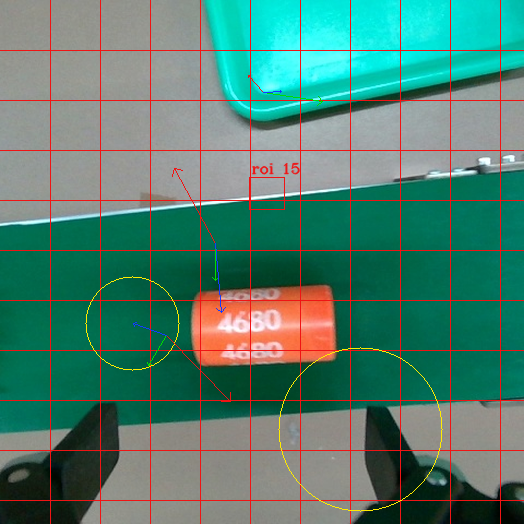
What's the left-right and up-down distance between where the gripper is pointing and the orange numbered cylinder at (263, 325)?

0.3 inches to the right, 1.2 inches up

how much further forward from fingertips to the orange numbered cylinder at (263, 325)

1.0 inches

